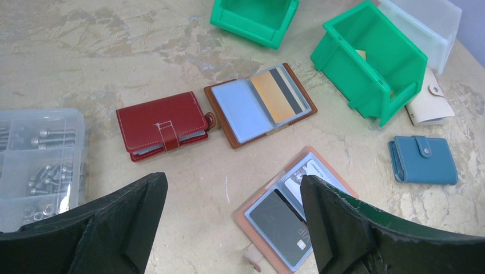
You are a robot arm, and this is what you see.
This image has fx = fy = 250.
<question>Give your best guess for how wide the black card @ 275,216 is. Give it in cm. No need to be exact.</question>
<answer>5 cm wide.</answer>
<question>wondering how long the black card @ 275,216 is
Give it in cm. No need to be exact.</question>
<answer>9 cm, roughly.</answer>
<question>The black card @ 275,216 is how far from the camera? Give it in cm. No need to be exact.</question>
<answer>Roughly 32 cm.</answer>
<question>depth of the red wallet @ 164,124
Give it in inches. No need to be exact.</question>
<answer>About 12 in.</answer>
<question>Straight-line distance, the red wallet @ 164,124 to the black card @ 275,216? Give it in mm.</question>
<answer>My estimate is 187 mm.</answer>
